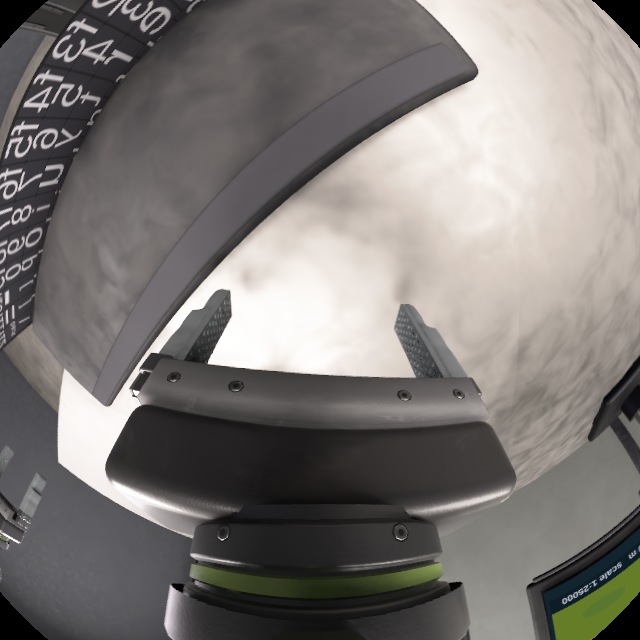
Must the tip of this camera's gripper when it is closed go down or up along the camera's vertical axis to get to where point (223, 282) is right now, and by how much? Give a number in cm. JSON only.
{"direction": "up", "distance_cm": 2.0}

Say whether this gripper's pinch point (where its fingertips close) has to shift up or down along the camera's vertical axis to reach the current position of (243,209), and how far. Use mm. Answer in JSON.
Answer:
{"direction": "up", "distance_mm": 53}

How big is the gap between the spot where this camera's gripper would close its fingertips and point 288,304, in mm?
26

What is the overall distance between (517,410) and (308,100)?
406 millimetres

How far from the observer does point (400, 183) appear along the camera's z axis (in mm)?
138

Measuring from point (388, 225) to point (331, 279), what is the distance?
0.053 metres

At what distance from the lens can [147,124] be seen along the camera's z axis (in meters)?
0.096

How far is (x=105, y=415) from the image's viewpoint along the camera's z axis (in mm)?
272

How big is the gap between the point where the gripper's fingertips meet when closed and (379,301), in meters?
0.049

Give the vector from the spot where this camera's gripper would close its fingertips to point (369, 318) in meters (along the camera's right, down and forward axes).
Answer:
(0.040, 0.006, 0.023)

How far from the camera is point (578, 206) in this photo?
0.418ft

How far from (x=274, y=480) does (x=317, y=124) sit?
14.5 cm

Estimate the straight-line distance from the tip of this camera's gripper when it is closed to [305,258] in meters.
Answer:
0.034

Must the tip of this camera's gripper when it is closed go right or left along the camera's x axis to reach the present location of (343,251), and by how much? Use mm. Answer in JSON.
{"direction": "right", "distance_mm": 18}

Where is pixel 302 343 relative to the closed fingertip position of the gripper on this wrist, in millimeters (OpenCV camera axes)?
(-11, 25, 34)

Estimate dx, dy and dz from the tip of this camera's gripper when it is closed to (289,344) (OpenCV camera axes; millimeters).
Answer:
(-21, 26, 35)

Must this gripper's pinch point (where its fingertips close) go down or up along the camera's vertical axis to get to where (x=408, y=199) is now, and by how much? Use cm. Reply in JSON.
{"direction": "up", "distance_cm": 7.0}

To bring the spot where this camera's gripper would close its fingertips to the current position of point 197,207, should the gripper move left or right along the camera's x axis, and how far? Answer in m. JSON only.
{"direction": "left", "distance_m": 0.069}

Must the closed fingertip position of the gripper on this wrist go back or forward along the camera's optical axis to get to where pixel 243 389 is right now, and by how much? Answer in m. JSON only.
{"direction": "back", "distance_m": 0.095}

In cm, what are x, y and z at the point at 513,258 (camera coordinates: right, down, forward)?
(15.7, -5.0, 15.9)
